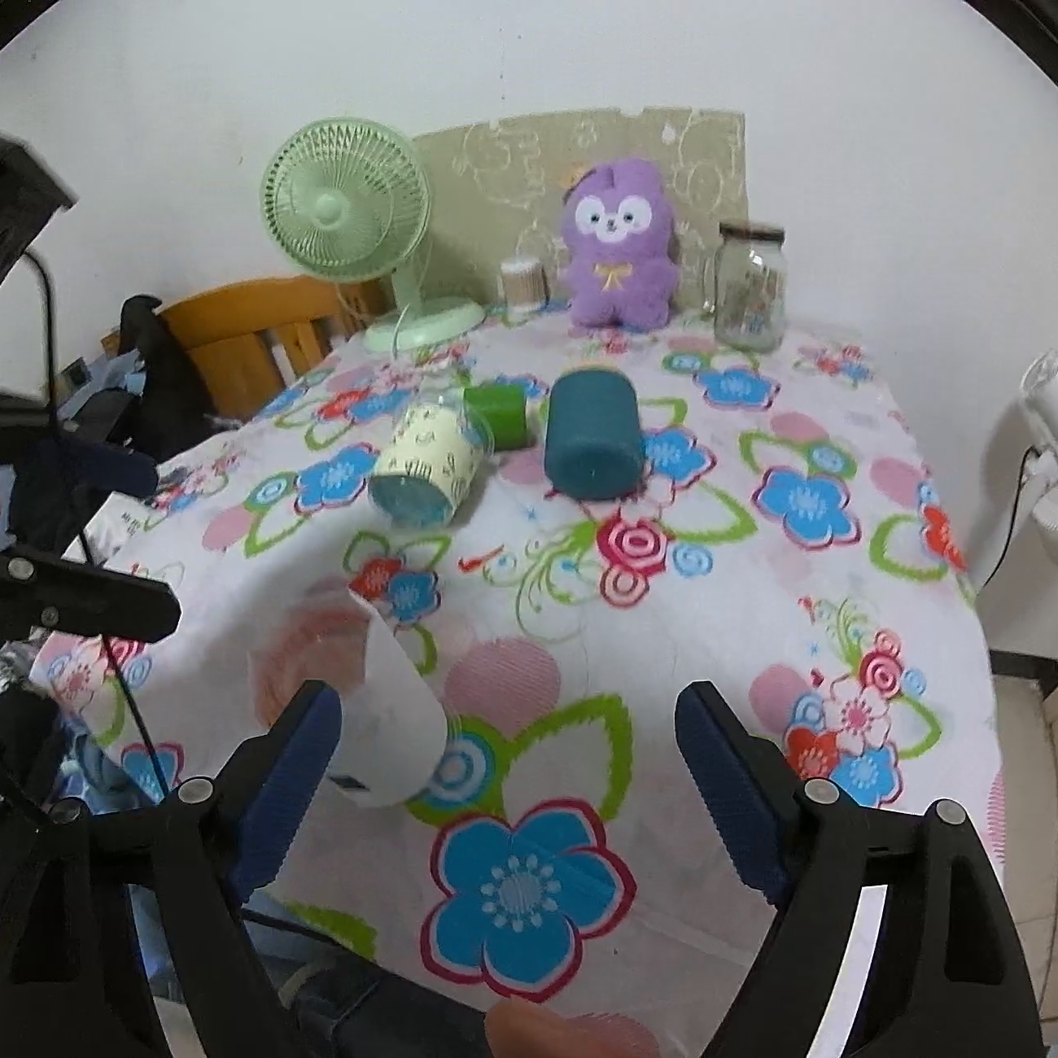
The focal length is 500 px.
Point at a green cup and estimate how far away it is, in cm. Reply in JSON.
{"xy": [499, 412], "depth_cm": 36.2}
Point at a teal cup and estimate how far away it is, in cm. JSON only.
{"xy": [592, 444], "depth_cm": 30.1}
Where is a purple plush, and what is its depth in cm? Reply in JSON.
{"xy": [621, 237], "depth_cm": 48.2}
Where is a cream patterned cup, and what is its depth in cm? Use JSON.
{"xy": [426, 469], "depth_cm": 29.8}
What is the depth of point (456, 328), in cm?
61.6
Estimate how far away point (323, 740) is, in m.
0.100
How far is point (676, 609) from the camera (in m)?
0.262
